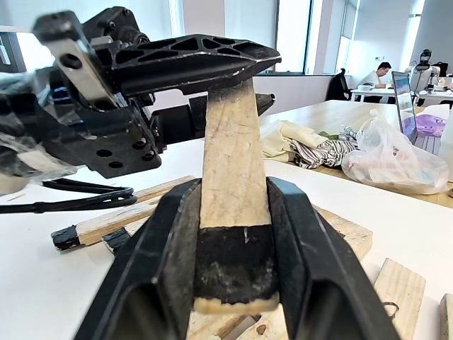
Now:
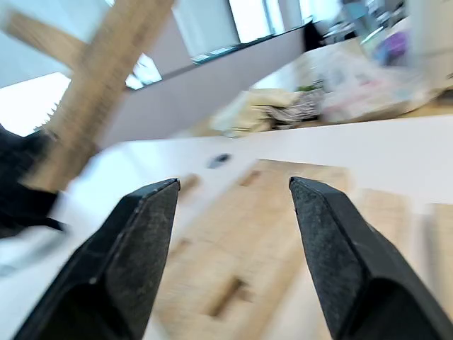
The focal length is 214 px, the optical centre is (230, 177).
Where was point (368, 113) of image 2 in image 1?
[388, 183]
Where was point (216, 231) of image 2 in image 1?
hidden
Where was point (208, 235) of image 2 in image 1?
hidden
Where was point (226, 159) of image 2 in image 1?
hidden
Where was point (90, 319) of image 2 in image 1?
on the gripper
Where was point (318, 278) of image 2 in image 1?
on the gripper
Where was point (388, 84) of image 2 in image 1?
[415, 163]
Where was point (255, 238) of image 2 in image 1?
hidden
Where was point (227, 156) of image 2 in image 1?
hidden
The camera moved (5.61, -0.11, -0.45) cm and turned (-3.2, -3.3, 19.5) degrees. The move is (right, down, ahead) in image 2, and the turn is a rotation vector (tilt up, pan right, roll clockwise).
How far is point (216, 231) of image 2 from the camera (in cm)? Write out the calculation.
Same point in image 1: hidden, so can't triangulate
Depth ≈ 23.8 cm
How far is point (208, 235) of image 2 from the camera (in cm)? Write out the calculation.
Same point in image 1: hidden, so can't triangulate
Depth ≈ 23.9 cm
